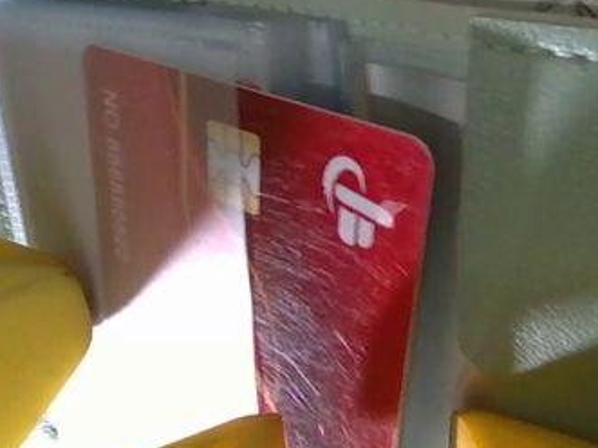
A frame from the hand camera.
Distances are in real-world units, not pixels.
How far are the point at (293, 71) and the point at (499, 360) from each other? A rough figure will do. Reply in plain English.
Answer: The segment joining the point at (293, 71) and the point at (499, 360) has a length of 4 centimetres.
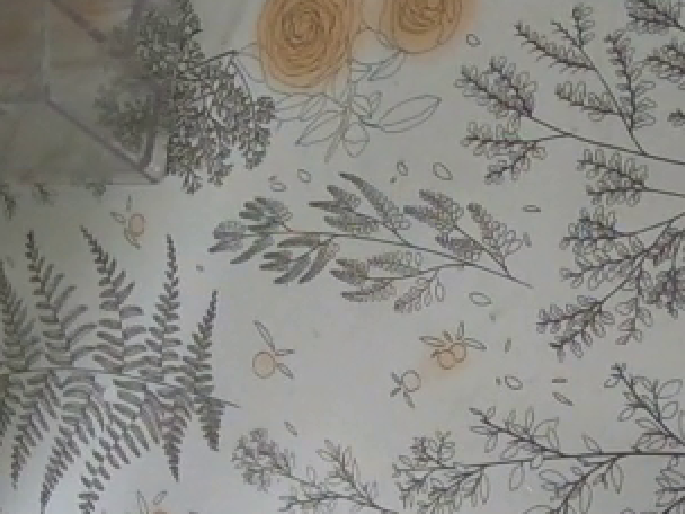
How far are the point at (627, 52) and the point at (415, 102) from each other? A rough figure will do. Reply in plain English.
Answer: The segment joining the point at (627, 52) and the point at (415, 102) has a length of 6 centimetres.
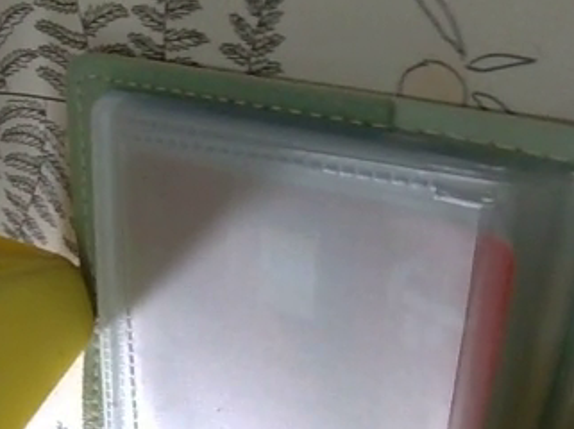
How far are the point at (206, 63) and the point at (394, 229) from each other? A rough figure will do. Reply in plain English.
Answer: The segment joining the point at (206, 63) and the point at (394, 229) has a length of 4 centimetres.
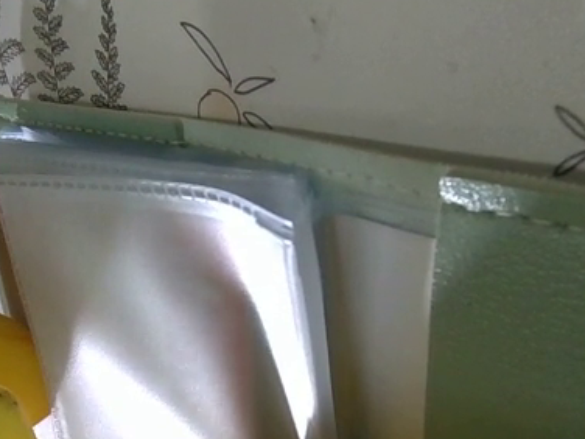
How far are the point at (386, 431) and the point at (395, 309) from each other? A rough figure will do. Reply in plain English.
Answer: The segment joining the point at (386, 431) and the point at (395, 309) has a length of 2 centimetres.
